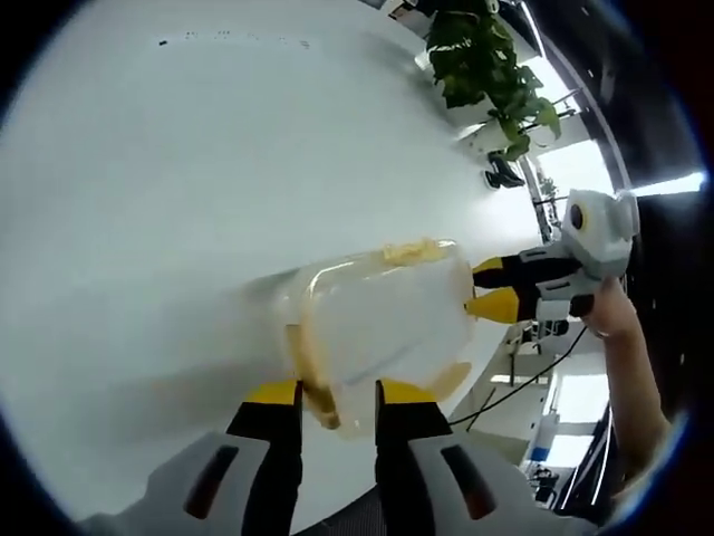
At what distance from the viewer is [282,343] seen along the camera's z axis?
0.559 ft

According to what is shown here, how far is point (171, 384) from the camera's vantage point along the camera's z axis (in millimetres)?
114

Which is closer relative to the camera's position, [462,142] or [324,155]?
[324,155]

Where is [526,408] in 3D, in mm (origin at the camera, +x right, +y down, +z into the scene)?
(1708, 1339, 1522)

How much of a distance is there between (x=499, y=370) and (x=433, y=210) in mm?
2906

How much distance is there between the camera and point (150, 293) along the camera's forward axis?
11.7cm

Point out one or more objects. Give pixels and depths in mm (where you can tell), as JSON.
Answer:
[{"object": "clear container", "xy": [379, 324]}, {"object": "white desk", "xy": [167, 168], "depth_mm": 129}]

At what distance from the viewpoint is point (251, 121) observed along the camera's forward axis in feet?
0.572

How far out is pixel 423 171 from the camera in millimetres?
322

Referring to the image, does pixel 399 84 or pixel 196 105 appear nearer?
pixel 196 105

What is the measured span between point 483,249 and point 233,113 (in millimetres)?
466

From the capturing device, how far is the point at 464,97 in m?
0.377

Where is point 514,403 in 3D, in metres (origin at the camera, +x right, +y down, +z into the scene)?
(1.654, 1.339, 1.663)

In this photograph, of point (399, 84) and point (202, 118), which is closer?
point (202, 118)

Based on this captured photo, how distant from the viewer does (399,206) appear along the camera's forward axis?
0.274 m

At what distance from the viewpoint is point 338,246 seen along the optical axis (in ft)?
0.696

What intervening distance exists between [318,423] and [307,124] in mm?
289

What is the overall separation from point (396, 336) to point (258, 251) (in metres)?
0.148
